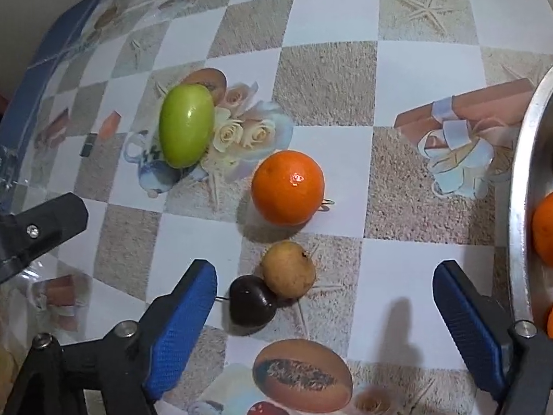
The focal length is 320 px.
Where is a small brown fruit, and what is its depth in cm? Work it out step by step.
Pixel: (287, 266)
Edges: (268, 250), (308, 290)
Size in the image = √((308 - 268)² + (290 - 250)²) = 57 px
Physical size ≈ 2.6 cm
Depth = focal length × physical size / size in the image = 320 × 2.6 / 57 = 14.6 cm
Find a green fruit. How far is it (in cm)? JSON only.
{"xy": [186, 118], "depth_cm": 17.7}
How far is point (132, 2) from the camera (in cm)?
33.0
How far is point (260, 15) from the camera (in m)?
0.229
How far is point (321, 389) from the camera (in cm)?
13.5
